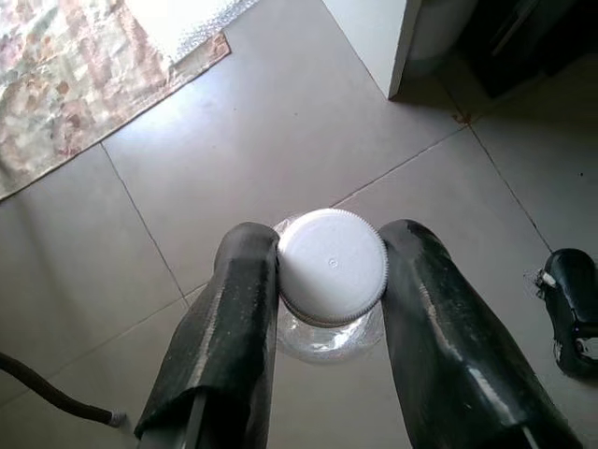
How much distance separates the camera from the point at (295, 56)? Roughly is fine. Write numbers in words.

sixty-six centimetres

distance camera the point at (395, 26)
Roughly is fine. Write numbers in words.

forty-two centimetres

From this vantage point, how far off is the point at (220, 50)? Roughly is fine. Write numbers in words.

sixty-nine centimetres

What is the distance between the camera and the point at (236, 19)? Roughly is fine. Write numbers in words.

sixty-eight centimetres

